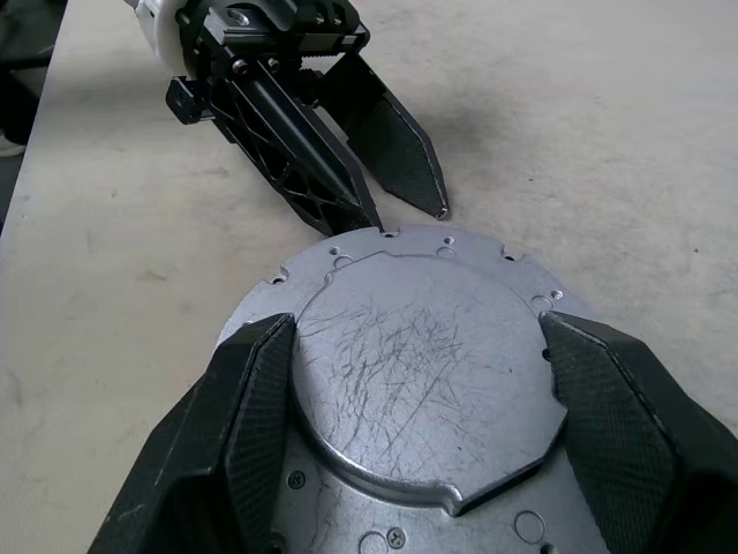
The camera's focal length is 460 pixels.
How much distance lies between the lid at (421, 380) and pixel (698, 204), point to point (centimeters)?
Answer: 15 cm
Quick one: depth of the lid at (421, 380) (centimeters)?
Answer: 9 cm
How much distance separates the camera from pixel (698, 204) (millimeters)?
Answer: 176 mm
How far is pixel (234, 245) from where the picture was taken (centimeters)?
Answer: 17 cm
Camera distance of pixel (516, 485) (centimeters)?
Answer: 8 cm
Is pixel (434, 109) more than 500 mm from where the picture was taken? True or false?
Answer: false
